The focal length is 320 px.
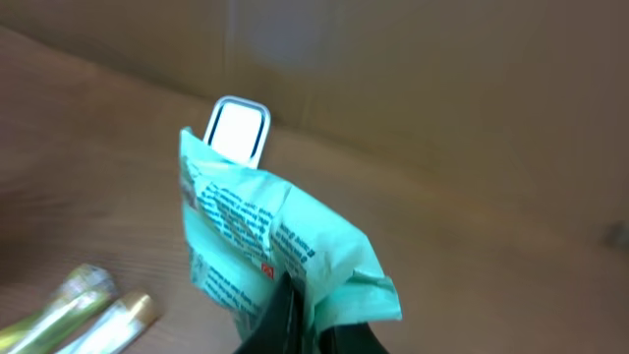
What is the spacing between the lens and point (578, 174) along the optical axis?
0.563 metres

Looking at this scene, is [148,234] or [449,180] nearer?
[148,234]

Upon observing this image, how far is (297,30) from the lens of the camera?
0.454m

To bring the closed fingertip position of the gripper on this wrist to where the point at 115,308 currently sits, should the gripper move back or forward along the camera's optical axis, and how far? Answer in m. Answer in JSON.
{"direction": "forward", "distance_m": 0.270}

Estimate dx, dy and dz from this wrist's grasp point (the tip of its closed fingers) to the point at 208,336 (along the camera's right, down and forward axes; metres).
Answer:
(-0.133, 0.174, 0.315)

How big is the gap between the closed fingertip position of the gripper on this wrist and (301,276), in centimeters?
1.5

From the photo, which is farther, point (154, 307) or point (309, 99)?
point (309, 99)

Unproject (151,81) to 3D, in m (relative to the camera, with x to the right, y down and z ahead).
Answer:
(-0.295, -0.174, 0.586)

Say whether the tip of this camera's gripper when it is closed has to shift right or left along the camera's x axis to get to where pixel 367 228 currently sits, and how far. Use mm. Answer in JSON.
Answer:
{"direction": "right", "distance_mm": 91}

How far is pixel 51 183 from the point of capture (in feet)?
1.522

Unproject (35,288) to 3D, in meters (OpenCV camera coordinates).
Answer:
(-0.349, 0.143, 0.399)

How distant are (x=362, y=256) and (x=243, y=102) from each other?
0.445 metres

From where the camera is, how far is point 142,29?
1.710ft

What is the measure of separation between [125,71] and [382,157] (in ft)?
1.657

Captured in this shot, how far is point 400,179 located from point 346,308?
1.760 ft

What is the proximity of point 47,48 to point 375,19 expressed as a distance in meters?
0.590

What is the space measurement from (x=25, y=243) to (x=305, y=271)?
20.27 inches

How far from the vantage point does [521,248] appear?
22.13 inches

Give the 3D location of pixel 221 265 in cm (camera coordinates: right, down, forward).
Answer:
(-3.0, 3.0, 10.8)

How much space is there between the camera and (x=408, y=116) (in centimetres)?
54.5

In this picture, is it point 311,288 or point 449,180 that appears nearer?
point 311,288

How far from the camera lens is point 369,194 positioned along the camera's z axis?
55.7cm

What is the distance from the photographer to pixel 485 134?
0.536 meters

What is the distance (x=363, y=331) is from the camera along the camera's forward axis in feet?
0.202

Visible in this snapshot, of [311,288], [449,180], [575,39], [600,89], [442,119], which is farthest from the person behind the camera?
[449,180]

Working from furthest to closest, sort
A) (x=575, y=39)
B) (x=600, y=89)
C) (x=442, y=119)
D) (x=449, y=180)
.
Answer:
(x=449, y=180) > (x=442, y=119) > (x=600, y=89) > (x=575, y=39)

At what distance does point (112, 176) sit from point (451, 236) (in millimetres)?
561
